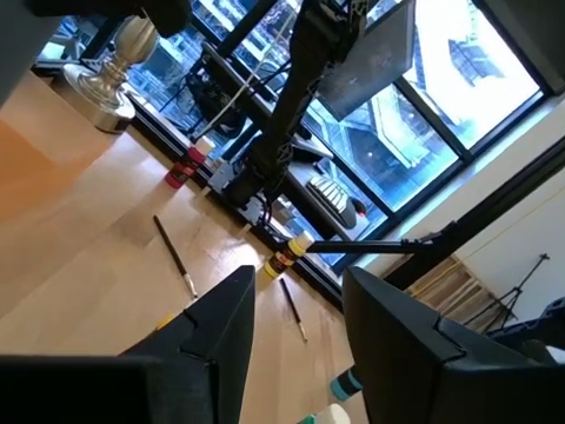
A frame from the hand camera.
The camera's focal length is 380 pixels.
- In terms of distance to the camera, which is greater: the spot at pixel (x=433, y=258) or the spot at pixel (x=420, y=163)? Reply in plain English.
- Between the spot at pixel (x=433, y=258) and the spot at pixel (x=420, y=163), the greater distance from the camera belongs to the spot at pixel (x=420, y=163).
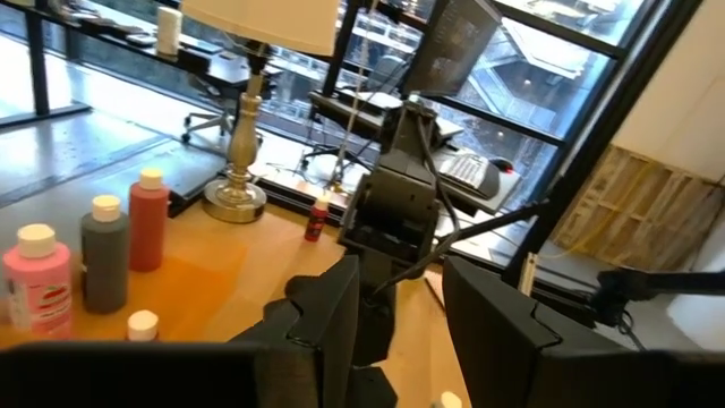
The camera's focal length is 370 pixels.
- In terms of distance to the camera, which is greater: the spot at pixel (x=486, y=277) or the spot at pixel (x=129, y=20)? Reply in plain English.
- Between the spot at pixel (x=486, y=277) and the spot at pixel (x=129, y=20), the greater distance from the camera belongs to the spot at pixel (x=129, y=20).
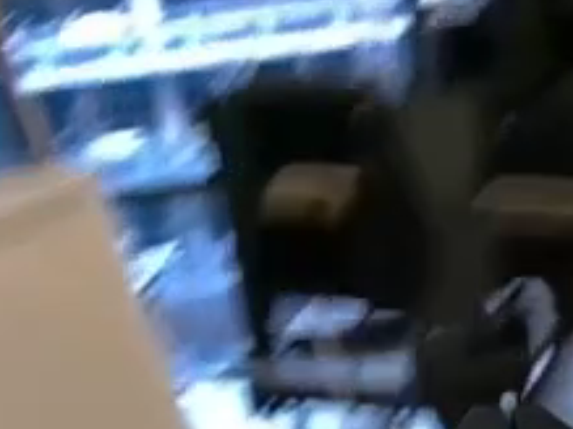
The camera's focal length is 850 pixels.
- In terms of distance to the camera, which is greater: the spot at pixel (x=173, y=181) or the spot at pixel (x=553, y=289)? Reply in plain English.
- Between the spot at pixel (x=173, y=181) and the spot at pixel (x=553, y=289), the greater distance from the camera belongs to the spot at pixel (x=173, y=181).
